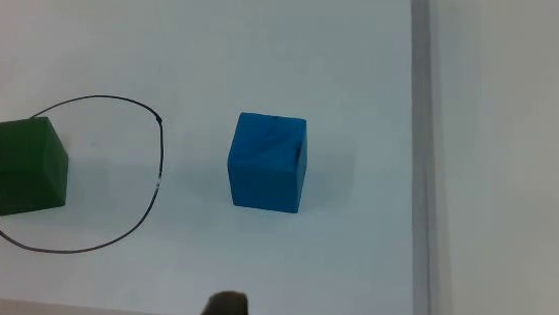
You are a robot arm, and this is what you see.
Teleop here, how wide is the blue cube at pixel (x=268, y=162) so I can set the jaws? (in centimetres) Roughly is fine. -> 6 cm
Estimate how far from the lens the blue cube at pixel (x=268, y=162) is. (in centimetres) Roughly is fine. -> 43 cm
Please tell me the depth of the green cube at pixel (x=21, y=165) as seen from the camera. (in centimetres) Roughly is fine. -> 44 cm
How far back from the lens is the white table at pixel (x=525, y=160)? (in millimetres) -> 494 mm
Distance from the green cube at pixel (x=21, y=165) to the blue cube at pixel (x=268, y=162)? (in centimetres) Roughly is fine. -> 17 cm
